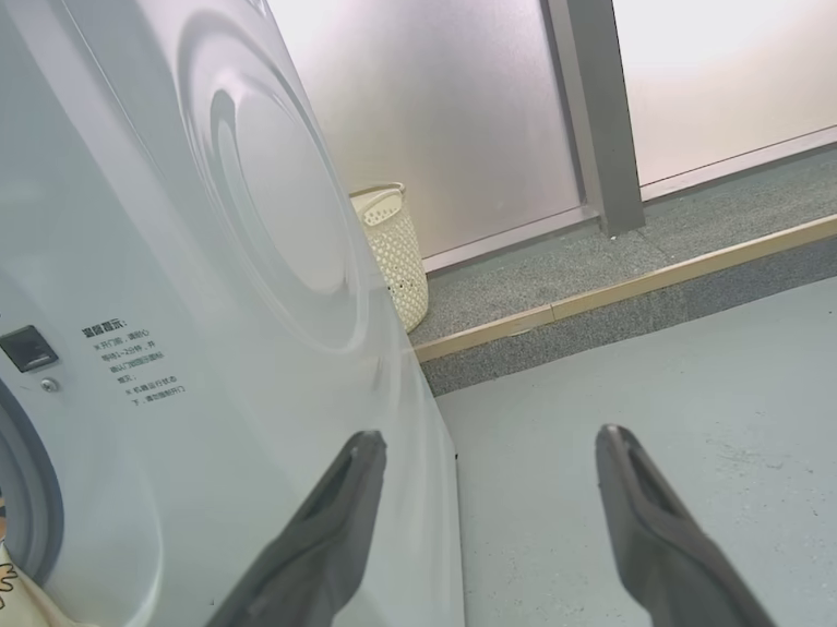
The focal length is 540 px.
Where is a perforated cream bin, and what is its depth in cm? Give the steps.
Position in the image: (394, 250)
Opposite edges: (374, 186), (427, 313)
Size in the image = √((427 − 374)² + (313 − 186)²) = 138 px
Actual size ≈ 26.6 cm
Depth = focal length × actual size ÷ size in the image = 540 × 26.6 ÷ 138 = 104.1 cm
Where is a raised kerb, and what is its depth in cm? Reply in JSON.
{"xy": [777, 240], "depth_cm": 96.4}
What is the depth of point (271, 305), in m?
0.35
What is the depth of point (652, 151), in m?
1.23
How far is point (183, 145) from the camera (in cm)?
29.7
